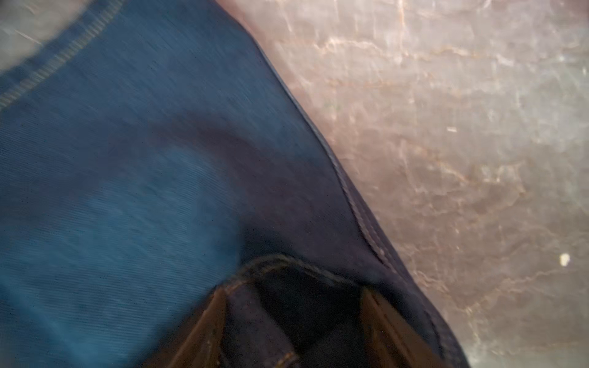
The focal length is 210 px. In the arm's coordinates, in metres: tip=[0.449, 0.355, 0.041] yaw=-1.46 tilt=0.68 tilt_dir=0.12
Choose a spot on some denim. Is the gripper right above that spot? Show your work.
Denim: pixel (140, 164)
Where the gripper would land: (292, 284)
Gap right in the image ~ -0.076 m
Gap up in the image ~ 0.058 m
Image right, in the arm's axes = (cos(yaw), sin(yaw)) = (cos(-1.46), sin(-1.46)) = (0.111, -0.994)
Image up, in the arm's axes = (-sin(yaw), cos(yaw)) = (0.994, 0.111)
Move = gap right * image right + gap up * image up = -0.076 * (0.111, -0.994) + 0.058 * (0.994, 0.111) = (0.049, 0.082) m
New position = tip + move = (0.449, 0.355) + (0.049, 0.082) = (0.498, 0.437) m
Length of the move = sqrt(0.049**2 + 0.082**2) = 0.096 m
Lined up (within 0.02 m)? 0.096 >= 0.02, so no
